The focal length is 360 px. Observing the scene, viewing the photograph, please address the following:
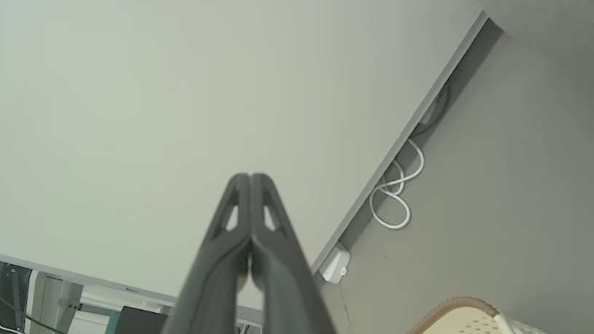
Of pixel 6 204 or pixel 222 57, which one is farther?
pixel 6 204

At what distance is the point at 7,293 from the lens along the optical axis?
88.7 cm

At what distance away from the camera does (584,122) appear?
0.539 meters

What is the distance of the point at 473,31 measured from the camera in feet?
2.284

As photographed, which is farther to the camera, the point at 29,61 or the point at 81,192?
the point at 81,192

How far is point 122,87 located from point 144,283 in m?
0.523

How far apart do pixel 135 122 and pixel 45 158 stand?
0.684 ft

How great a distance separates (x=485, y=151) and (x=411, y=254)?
0.245 meters

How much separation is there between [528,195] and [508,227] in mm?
57

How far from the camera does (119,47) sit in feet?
1.936

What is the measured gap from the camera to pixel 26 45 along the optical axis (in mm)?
556

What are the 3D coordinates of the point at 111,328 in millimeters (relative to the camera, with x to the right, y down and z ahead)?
(-978, 855, 1760)

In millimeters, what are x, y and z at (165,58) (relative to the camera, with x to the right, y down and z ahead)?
(-238, -196, 616)

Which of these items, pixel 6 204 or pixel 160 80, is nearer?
pixel 160 80

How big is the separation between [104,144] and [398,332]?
69.1cm

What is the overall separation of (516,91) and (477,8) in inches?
6.53

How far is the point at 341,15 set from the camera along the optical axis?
2.090 ft

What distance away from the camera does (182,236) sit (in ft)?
2.703

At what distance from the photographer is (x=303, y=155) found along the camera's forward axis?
76.8 centimetres

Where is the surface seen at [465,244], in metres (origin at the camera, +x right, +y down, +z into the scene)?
(0.287, 0.134, 0.650)

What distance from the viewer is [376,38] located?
0.669 meters
